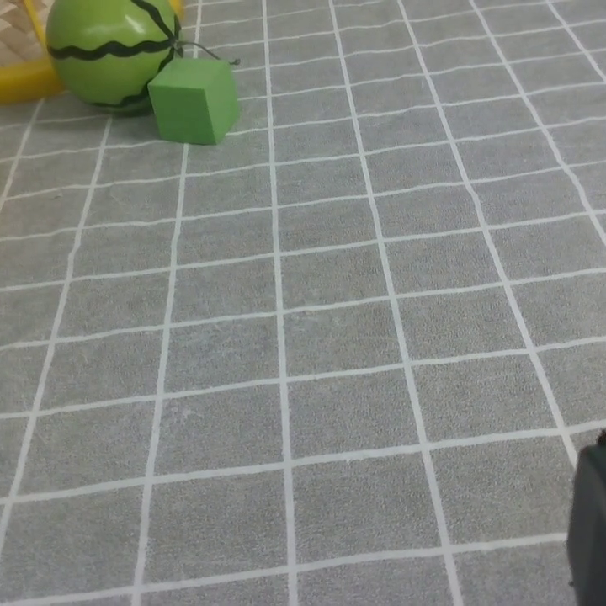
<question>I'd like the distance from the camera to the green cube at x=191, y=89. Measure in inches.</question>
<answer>approx. 16.0in</answer>
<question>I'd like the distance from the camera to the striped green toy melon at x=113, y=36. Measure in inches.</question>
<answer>approx. 16.2in</answer>
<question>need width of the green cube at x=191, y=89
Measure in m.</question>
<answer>approx. 0.049m</answer>
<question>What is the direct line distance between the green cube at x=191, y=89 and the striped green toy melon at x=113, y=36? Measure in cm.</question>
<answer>approx. 5.3cm</answer>
